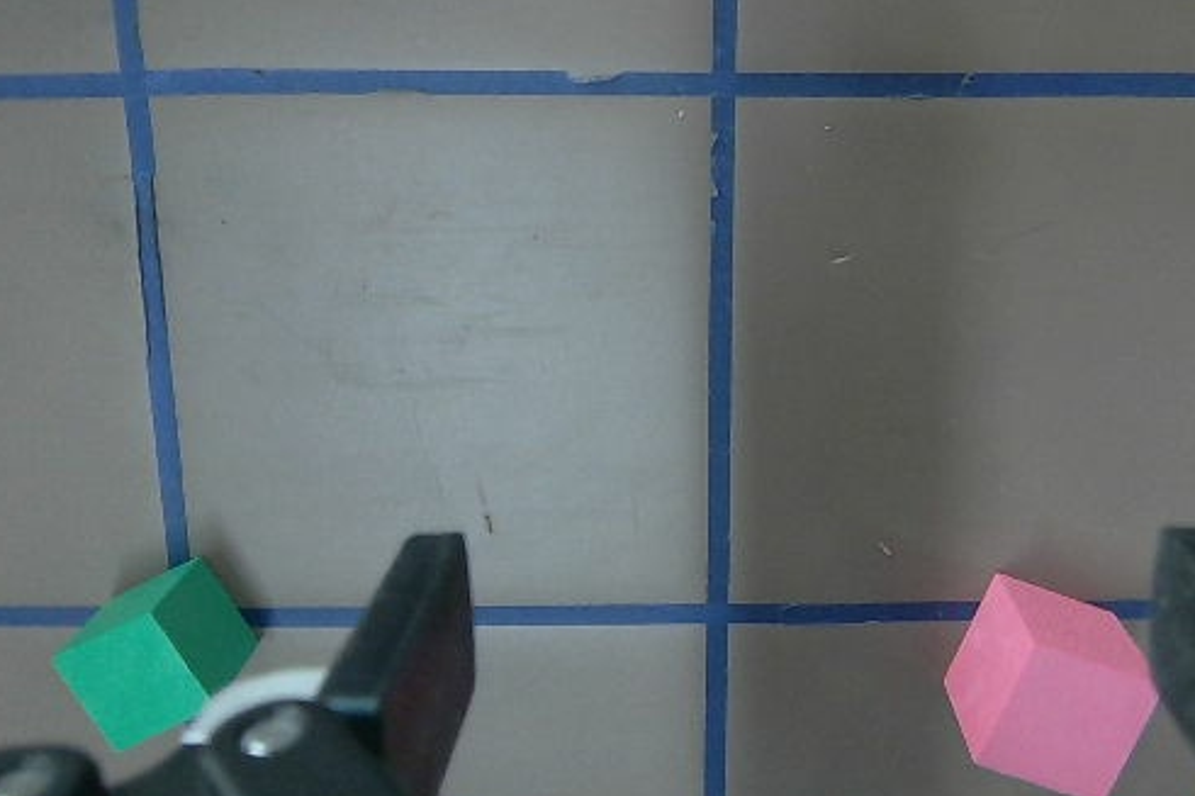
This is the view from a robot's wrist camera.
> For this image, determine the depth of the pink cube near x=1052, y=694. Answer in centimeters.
About 45.5 cm
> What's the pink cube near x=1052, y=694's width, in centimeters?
About 8.5 cm
